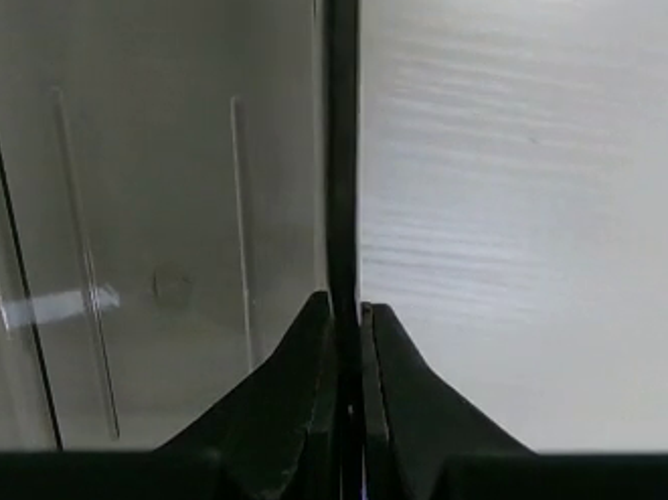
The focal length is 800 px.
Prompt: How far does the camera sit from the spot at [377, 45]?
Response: 0.182 m

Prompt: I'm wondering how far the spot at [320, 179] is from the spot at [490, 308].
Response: 0.064 m

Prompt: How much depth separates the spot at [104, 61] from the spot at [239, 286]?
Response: 0.029 m

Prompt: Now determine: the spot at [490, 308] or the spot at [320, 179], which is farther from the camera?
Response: The spot at [490, 308]

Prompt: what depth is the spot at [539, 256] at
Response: 0.212 m

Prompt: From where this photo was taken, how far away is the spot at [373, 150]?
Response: 0.195 m

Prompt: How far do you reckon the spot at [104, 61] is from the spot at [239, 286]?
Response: 0.064 m

